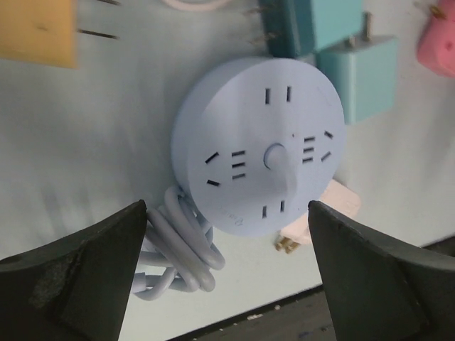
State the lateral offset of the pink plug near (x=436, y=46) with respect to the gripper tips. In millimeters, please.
Roughly 142 millimeters to the right for the pink plug near (x=436, y=46).
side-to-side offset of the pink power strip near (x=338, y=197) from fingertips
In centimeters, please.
I'd say 8.5 centimeters to the right.
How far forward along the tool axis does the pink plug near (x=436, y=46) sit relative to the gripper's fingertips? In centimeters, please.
Approximately 10.3 centimeters.
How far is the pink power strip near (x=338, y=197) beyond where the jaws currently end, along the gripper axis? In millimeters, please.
That'd be 39 millimeters.
